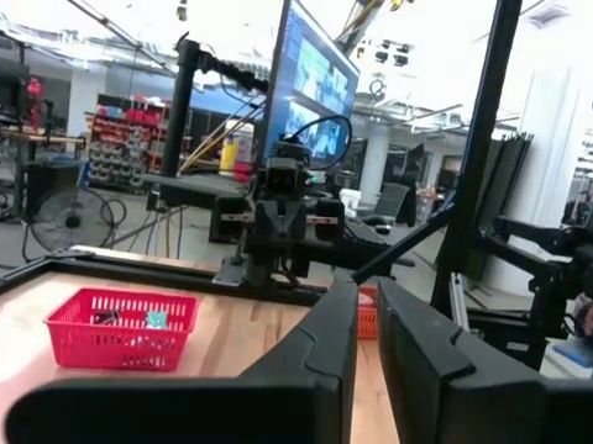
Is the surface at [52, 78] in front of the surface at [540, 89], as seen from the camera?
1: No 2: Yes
1
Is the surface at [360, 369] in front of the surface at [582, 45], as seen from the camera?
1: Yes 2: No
1
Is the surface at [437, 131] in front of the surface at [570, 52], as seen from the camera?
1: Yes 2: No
2
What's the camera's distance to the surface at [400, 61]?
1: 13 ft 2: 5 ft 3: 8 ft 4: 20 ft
1
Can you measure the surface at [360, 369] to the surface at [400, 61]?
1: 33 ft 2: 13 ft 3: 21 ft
2
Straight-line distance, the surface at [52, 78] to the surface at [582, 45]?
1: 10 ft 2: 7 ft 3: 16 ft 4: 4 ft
3
